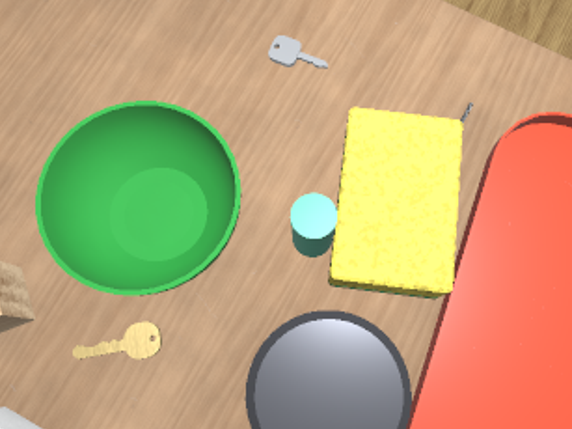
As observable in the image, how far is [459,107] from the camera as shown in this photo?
0.356m

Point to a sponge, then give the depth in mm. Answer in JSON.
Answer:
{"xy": [397, 204], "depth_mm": 302}

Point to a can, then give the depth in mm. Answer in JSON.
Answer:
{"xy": [328, 396], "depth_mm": 190}

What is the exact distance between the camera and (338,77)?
14.40 inches

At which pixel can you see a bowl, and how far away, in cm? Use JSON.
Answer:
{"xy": [138, 198], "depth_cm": 34.1}

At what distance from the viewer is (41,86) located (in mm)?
372

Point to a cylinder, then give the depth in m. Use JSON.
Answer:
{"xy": [313, 224], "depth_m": 0.281}

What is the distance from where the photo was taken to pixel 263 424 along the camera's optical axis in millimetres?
188

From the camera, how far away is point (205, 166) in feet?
1.099

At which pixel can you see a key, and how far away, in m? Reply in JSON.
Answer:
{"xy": [131, 344], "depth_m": 0.315}

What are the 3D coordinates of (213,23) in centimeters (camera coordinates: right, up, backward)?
(-5.2, 14.0, -38.2)

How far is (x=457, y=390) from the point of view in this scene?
0.982 feet

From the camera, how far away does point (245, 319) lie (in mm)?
320

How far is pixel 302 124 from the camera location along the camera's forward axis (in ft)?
1.170
